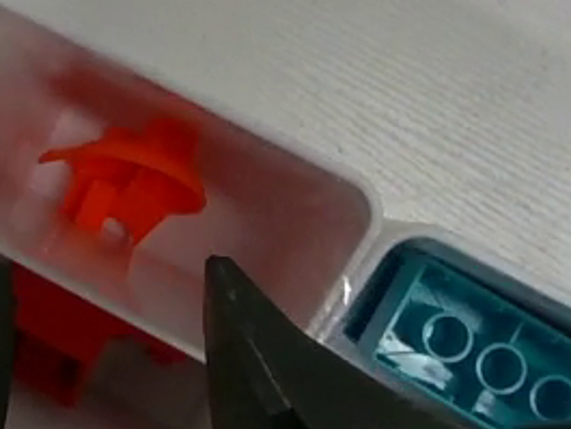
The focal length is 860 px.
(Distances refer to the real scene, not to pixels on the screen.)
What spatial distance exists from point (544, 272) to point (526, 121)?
0.05m

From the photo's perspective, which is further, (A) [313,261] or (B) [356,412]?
(A) [313,261]

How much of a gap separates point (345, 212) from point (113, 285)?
0.220 feet

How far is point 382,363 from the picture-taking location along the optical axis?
0.24 metres

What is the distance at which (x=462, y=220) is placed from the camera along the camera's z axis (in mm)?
303

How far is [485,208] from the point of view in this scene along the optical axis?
0.994ft

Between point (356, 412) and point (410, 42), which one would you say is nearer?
point (356, 412)

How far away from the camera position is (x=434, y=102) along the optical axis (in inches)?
11.81

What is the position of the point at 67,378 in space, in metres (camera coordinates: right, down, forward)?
(-0.065, 0.049, 0.250)

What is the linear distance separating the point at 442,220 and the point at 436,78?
0.158 feet

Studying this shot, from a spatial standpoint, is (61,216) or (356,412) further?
(61,216)

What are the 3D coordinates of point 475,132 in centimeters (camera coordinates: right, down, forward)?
(6.3, -2.8, 30.1)

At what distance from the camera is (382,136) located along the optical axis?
0.30 metres

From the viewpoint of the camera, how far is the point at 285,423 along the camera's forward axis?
0.263ft

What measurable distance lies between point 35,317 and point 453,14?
172 millimetres

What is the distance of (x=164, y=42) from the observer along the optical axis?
0.959 ft

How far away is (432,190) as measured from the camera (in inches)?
11.87

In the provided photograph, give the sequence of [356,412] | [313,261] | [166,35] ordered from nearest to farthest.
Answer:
1. [356,412]
2. [313,261]
3. [166,35]

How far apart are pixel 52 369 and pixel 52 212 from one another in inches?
2.13

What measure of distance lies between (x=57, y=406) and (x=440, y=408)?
110mm

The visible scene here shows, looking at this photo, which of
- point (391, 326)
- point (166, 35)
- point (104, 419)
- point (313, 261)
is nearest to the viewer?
point (313, 261)

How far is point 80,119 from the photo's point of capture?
28.7 centimetres

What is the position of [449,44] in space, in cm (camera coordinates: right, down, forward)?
(5.5, -5.8, 29.9)
